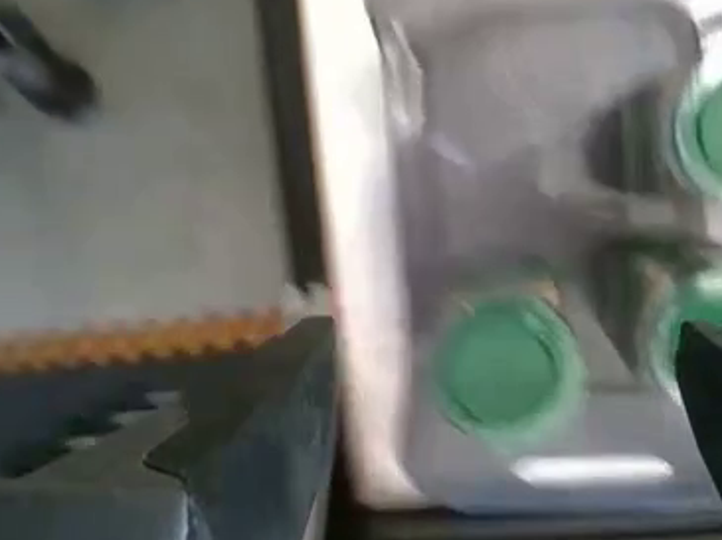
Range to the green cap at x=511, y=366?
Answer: 18.6 cm
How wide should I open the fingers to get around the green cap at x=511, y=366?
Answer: 4.2 cm
